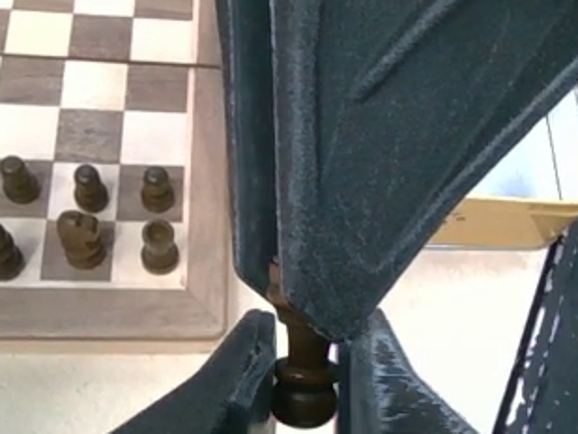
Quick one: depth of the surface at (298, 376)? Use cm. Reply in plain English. The z-distance from the camera to the surface at (298, 376) is 13.1 cm.
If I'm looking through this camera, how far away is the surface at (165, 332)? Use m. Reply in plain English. The surface at (165, 332) has a depth from the camera of 0.364 m.
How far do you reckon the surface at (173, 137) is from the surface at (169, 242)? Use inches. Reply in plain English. distance from the surface at (173, 137) to the surface at (169, 242) is roughly 2.5 in
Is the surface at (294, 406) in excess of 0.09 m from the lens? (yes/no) Yes.
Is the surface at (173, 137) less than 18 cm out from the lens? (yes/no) No.
